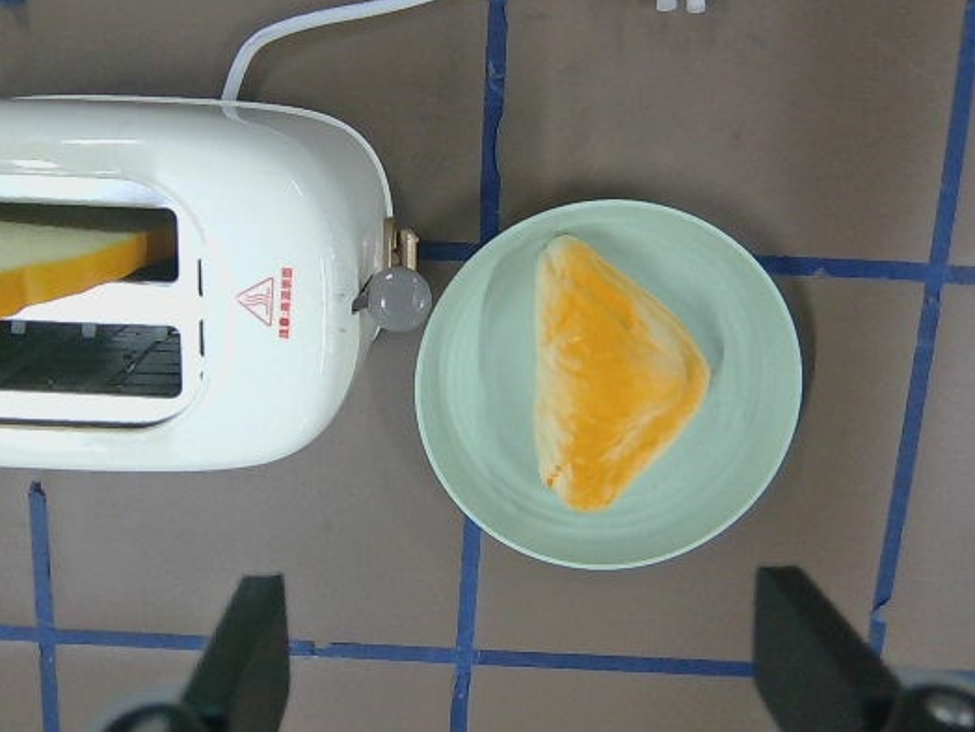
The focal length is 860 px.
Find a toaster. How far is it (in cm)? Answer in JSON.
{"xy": [214, 358], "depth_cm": 30.4}
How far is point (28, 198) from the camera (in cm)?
29.7
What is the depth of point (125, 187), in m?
0.293
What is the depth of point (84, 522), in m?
0.488
